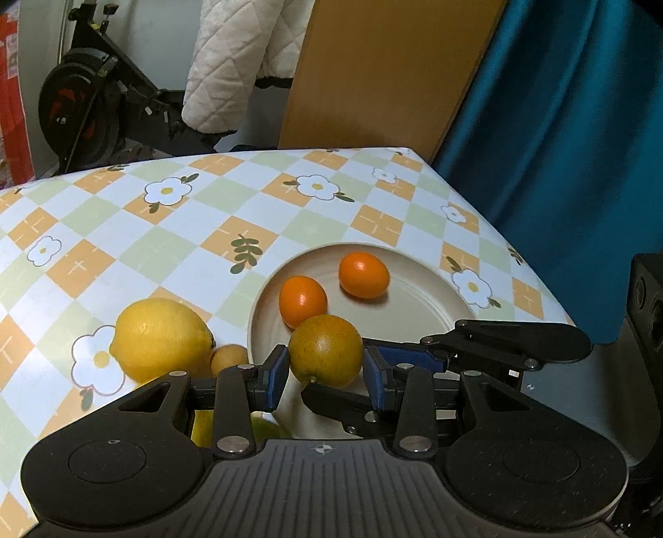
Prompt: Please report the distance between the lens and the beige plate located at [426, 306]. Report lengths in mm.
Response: 274 millimetres.

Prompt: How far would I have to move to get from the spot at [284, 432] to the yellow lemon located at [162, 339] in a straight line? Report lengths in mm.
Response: 85 millimetres.

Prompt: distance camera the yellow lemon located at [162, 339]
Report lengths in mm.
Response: 153 millimetres.

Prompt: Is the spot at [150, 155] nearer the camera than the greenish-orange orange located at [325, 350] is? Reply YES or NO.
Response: NO.

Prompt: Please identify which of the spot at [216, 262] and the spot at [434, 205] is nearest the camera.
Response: The spot at [216, 262].

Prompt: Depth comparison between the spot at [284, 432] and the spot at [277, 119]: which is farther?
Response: The spot at [277, 119].

